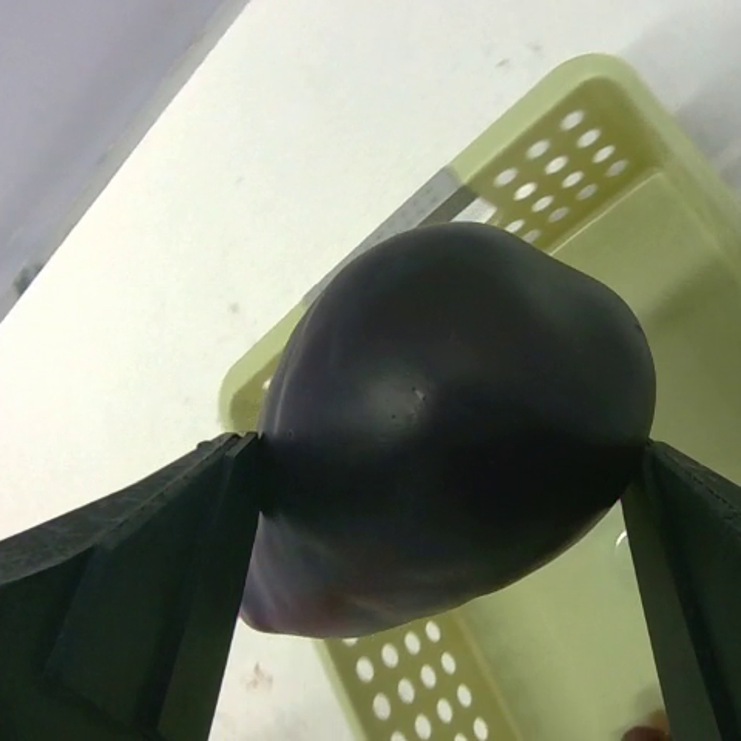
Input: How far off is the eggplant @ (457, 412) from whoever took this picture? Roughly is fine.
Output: 11 cm
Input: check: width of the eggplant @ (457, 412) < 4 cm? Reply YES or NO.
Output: NO
